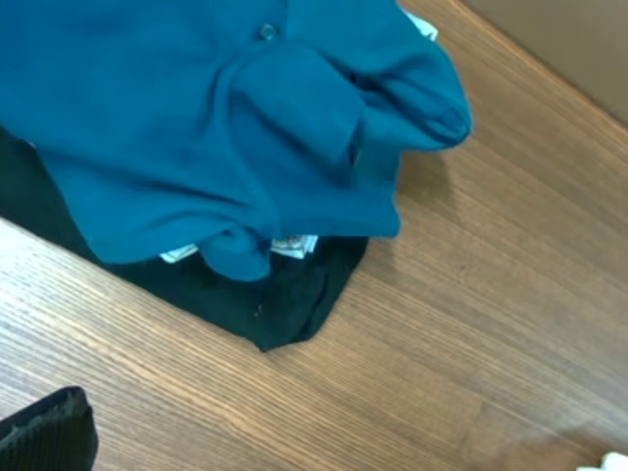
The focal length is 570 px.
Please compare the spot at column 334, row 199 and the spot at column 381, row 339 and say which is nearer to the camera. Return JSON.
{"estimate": "spot at column 334, row 199"}
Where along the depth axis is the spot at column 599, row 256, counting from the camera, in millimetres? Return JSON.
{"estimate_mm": 461}
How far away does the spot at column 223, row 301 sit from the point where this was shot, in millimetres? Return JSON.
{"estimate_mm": 347}
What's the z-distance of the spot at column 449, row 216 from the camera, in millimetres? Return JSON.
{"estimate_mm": 432}
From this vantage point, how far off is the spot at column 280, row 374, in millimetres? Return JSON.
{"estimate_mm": 385}
